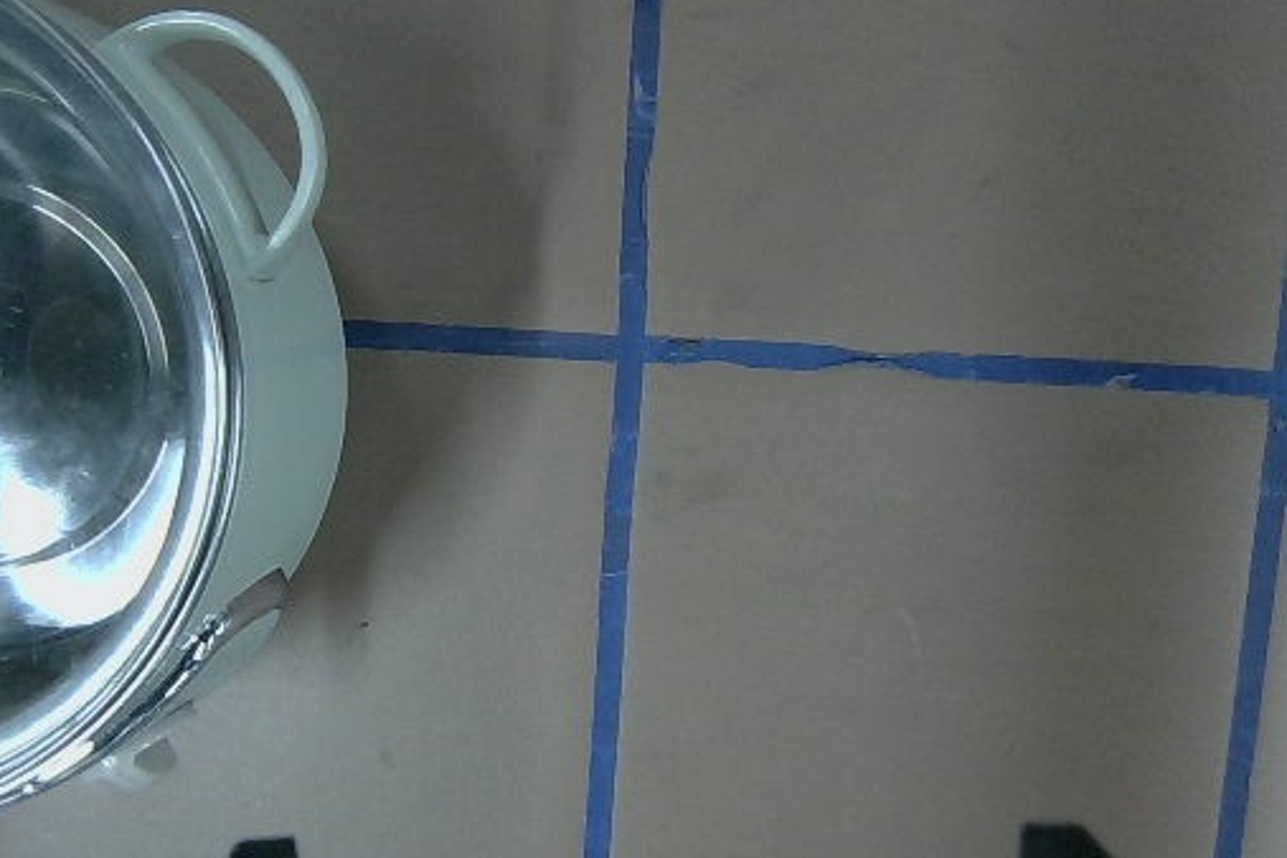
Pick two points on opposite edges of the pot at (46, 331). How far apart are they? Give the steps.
Real span ~ 20.5 cm
Edge pixels: (45, 6), (45, 785)
Span in the image = 785 - 6 = 779 px
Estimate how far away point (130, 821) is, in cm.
45.1
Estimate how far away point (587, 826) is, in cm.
44.4
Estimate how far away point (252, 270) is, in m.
0.313
